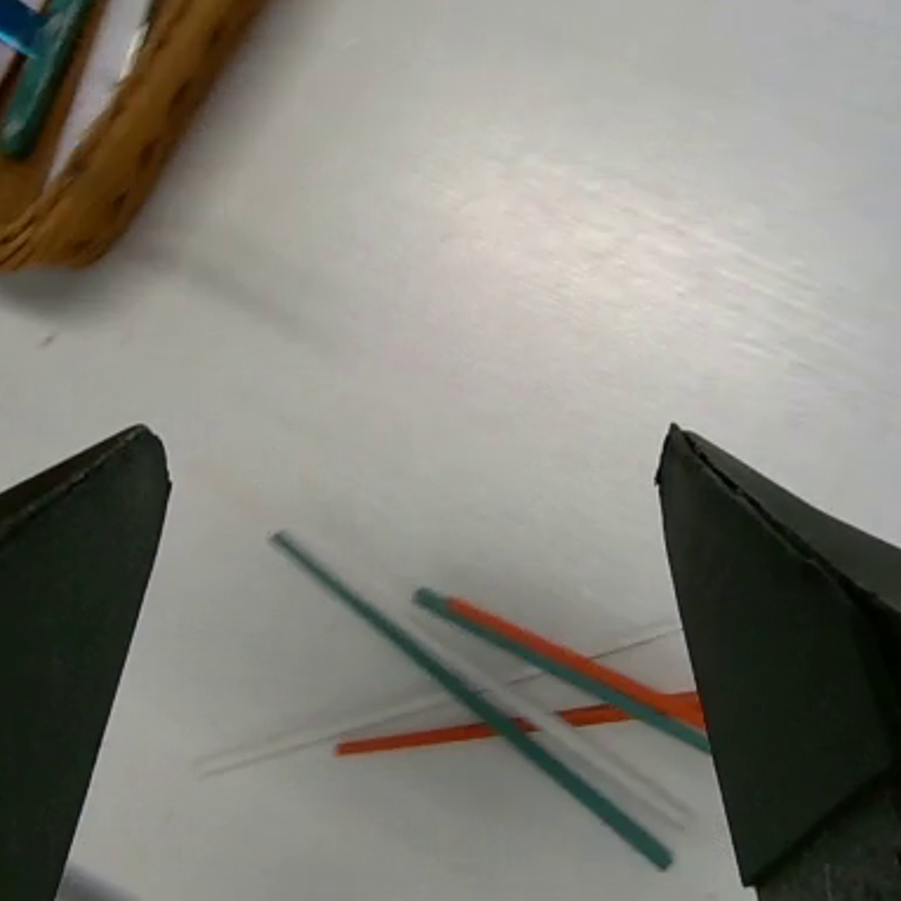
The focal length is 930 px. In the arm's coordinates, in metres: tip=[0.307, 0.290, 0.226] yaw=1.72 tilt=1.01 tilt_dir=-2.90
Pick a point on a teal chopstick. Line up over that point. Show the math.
Teal chopstick: pixel (457, 688)
Where the gripper would land: (514, 456)
Gap right in the image ≈ -0.021 m
Gap up in the image ≈ -0.089 m
Image right, in the arm's axes = (cos(yaw), sin(yaw)) = (cos(1.72), sin(1.72)) = (-0.149, 0.989)
Image up, in the arm's axes = (-sin(yaw), cos(yaw)) = (-0.989, -0.149)
Move = gap right × image right + gap up × image up = -0.021 × (-0.149, 0.989) + (-0.089) × (-0.989, -0.149) = (0.091, -0.008) m
Target = tip + move = (0.307, 0.290) + (0.091, -0.008) = (0.398, 0.282) m
Distance to move = √(0.091² + (-0.008)²) = 0.091 m
Lined up already (within 0.02 m)? 0.091 ≥ 0.02, so no
